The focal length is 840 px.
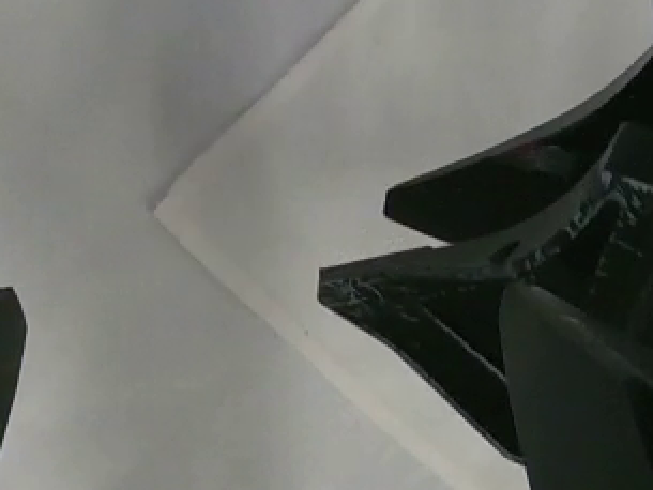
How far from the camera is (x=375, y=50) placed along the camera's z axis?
0.37m

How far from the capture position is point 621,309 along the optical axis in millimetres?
179

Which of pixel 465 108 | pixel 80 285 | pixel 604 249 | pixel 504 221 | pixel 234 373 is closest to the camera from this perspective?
pixel 604 249

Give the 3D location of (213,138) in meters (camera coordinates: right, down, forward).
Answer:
(-0.047, -0.044, 0.342)

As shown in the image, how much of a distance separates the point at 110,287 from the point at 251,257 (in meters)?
0.06

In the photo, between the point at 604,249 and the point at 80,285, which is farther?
the point at 80,285

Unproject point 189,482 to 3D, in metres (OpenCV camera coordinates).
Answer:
(-0.057, 0.097, 0.346)

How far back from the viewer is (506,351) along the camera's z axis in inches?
5.90

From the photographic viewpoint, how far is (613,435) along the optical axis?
10.4 cm

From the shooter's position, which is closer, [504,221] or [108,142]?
[504,221]

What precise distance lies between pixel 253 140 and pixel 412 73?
79 mm

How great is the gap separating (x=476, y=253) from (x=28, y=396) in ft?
0.64

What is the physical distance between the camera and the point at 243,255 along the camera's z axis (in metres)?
0.35

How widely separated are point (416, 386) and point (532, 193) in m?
0.15

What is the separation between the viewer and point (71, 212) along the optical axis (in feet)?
1.06

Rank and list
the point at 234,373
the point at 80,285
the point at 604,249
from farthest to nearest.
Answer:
1. the point at 234,373
2. the point at 80,285
3. the point at 604,249

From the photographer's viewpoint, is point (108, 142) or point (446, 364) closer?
point (446, 364)

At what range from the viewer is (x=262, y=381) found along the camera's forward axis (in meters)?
0.35

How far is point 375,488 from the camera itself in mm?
376

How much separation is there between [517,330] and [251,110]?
0.23 metres

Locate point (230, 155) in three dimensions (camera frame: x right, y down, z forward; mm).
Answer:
(-40, -37, 345)

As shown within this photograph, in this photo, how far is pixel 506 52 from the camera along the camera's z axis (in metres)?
0.39
